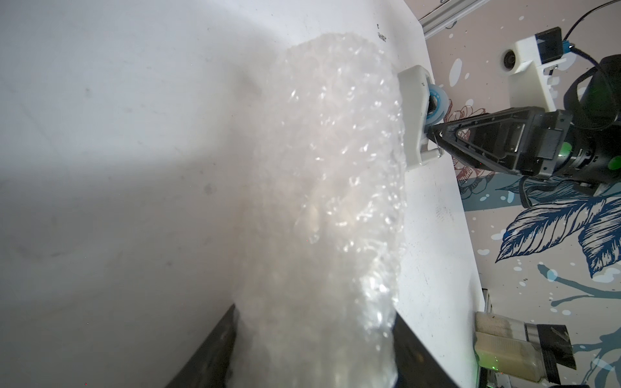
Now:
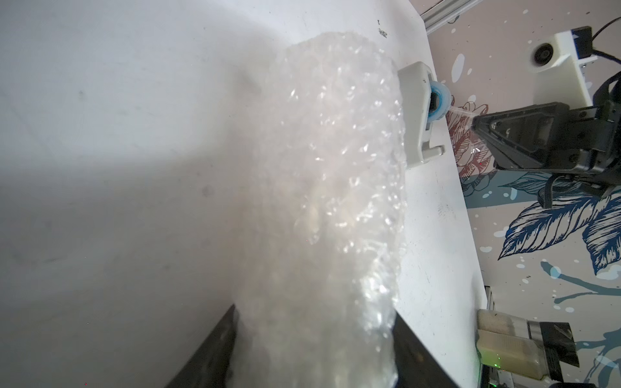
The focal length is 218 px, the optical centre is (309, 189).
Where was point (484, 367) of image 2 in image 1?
[482, 369]
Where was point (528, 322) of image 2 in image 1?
[525, 324]
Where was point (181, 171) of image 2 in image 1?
[184, 169]
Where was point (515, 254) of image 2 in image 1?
[512, 257]
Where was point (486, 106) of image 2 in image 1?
[484, 110]
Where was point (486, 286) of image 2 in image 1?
[484, 289]
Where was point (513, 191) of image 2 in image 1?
[510, 194]
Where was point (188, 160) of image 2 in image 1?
[190, 158]
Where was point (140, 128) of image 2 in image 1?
[144, 126]
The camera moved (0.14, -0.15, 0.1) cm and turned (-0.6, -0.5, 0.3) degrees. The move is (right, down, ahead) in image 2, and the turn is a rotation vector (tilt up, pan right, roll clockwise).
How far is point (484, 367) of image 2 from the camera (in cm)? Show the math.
In image 1: (482, 369)
Lens distortion: small, but non-square pixels can throw off triangulation
Depth by eye: about 41.3 cm
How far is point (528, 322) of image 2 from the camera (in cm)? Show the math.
In image 1: (525, 324)
Lens distortion: small, but non-square pixels can throw off triangulation
Depth by eye: about 40.3 cm
